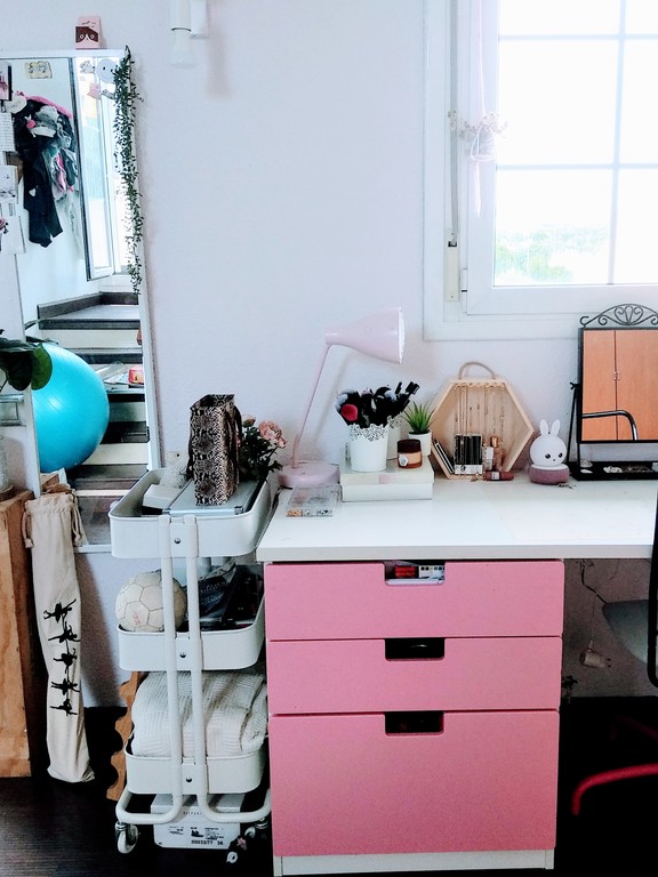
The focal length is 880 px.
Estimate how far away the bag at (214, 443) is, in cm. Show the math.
Endpoints: (216, 394), (212, 506)
True span ~ 26.0 cm
Span in pixels = sqrt((216 - 212)**2 + (506 - 394)**2) = 112 px
Depth = focal length * true span / span in pixels = 880 * 26.0 / 112 = 204.3 cm
